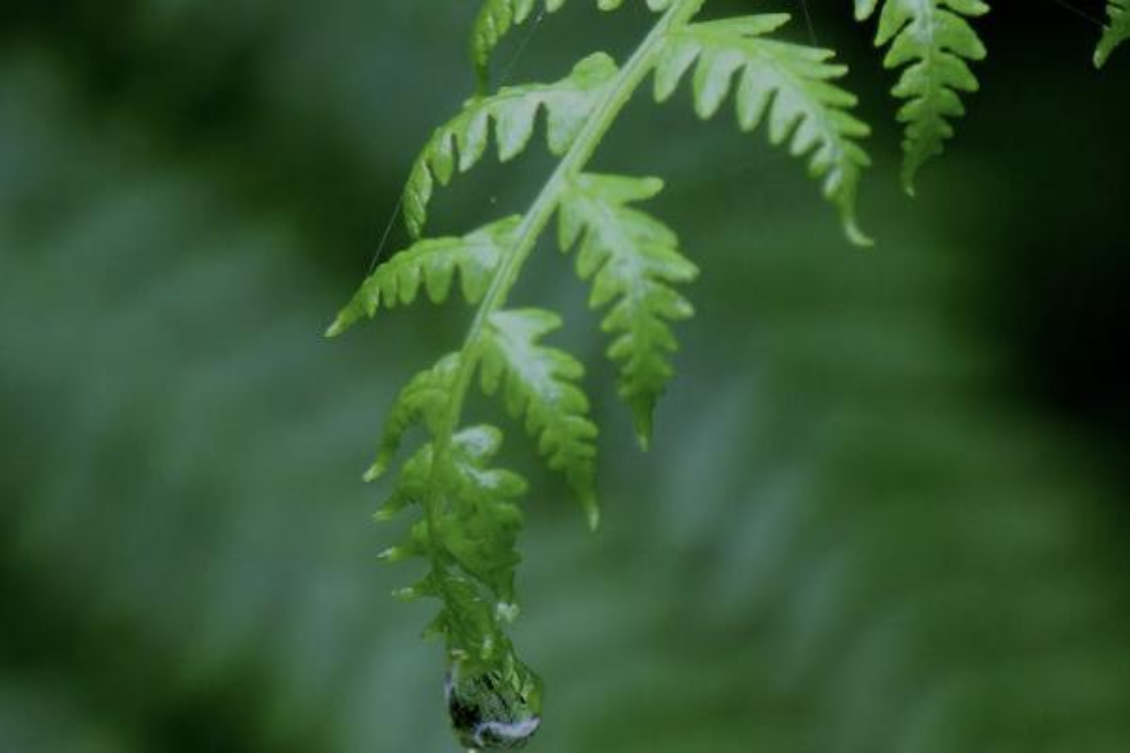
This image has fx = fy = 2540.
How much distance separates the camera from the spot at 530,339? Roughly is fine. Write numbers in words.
fourteen centimetres
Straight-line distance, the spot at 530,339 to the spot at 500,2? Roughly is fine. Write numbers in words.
two centimetres
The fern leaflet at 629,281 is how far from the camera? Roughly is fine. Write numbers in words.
fourteen centimetres
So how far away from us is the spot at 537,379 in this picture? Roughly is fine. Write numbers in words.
fourteen centimetres
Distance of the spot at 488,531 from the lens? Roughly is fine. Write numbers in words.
fifteen centimetres
